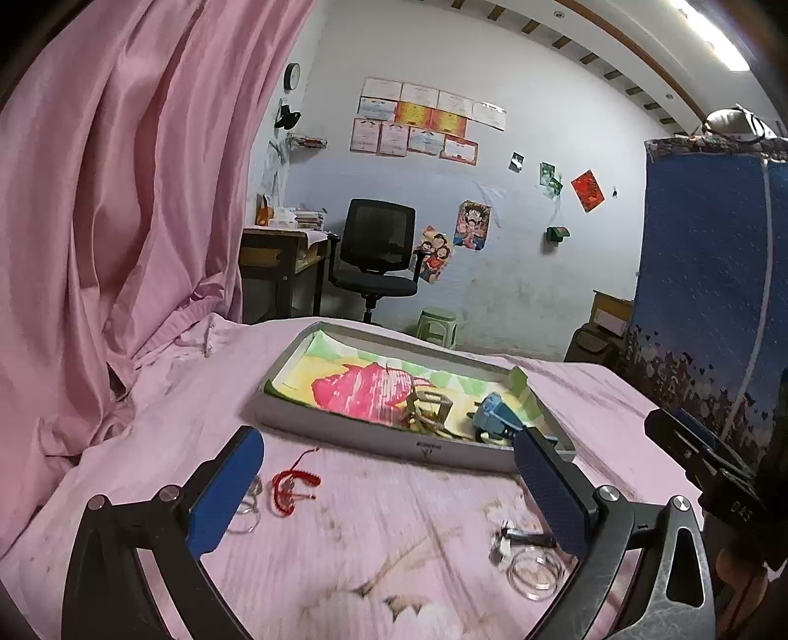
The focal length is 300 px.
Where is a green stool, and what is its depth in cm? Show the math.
Position in the image: (436, 327)
Opposite edges: (418, 321), (456, 331)
Apparent span = √((456 - 418)² + (331 - 321)²) = 39 px
Physical span ≈ 27.1 cm
Distance = focal length × physical span / apparent span = 300 × 27.1 / 39 = 208.5 cm
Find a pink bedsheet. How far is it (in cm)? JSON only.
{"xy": [387, 556], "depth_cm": 15.4}
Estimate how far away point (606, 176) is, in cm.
199.0
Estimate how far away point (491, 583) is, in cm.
14.4
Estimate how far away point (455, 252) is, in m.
2.163
